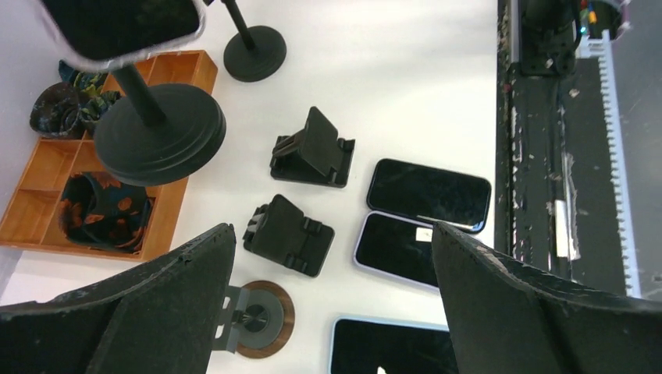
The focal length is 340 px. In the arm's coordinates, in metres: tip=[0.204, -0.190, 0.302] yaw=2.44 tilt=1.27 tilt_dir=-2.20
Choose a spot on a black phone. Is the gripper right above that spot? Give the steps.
Black phone: pixel (393, 245)
Where the gripper would land: (388, 288)
Offset right in the image ≈ 0.011 m
Offset up in the image ≈ 0.052 m
Image right, in the arm's axes = (cos(yaw), sin(yaw)) = (cos(2.44), sin(2.44)) = (-0.764, 0.645)
Image up, in the arm's axes = (-sin(yaw), cos(yaw)) = (-0.645, -0.764)
Move = offset right · image right + offset up · image up = 0.011 · (-0.764, 0.645) + 0.052 · (-0.645, -0.764) = (-0.042, -0.033) m
Target = tip + move = (0.204, -0.190) + (-0.042, -0.033) = (0.162, -0.223) m
Length of the move = √((-0.042)² + (-0.033)²) = 0.053 m
Lined up (within 0.02 m)? 0.053 ≥ 0.02, so no
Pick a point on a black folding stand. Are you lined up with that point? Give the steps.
Black folding stand: pixel (159, 132)
Where the gripper would land: (388, 288)
Offset right in the image ≈ -0.170 m
Offset up in the image ≈ 0.114 m
Image right, in the arm's axes = (cos(yaw), sin(yaw)) = (cos(2.44), sin(2.44)) = (-0.764, 0.645)
Image up, in the arm's axes = (-sin(yaw), cos(yaw)) = (-0.645, -0.764)
Move = offset right · image right + offset up · image up = -0.170 · (-0.764, 0.645) + 0.114 · (-0.645, -0.764) = (0.056, -0.197) m
Target = tip + move = (0.204, -0.190) + (0.056, -0.197) = (0.260, -0.387) m
Length of the move = √(0.056² + (-0.197)²) = 0.205 m
Lined up (within 0.02 m)? 0.205 ≥ 0.02, so no
